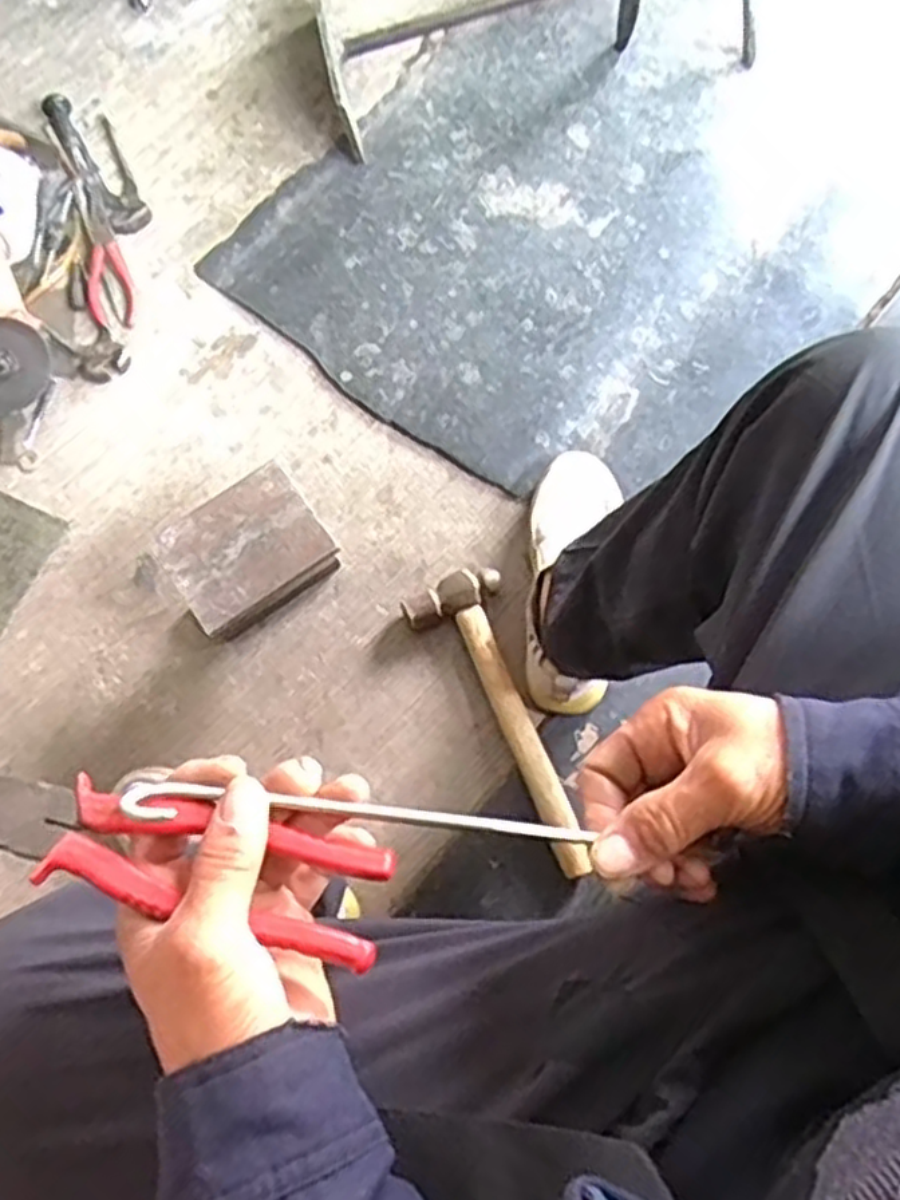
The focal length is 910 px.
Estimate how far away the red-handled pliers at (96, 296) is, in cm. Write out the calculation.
Edges: (111, 238), (106, 381)
Actual size across the view: about 15.5 cm
Apparent size = sqrt((111 - 106)^2 + (381 - 238)^2) = 143 px
Depth = focal length * actual size / apparent size = 910 * 15.5 / 143 = 98.6 cm
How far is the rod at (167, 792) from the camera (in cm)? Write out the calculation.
Edges: (121, 806), (593, 833)
Actual size across the view: about 18.7 cm
Apparent size = sqrt((593 - 121)^2 + (833 - 806)^2) = 473 px
Depth = focal length * actual size / apparent size = 910 * 18.7 / 473 = 36.0 cm
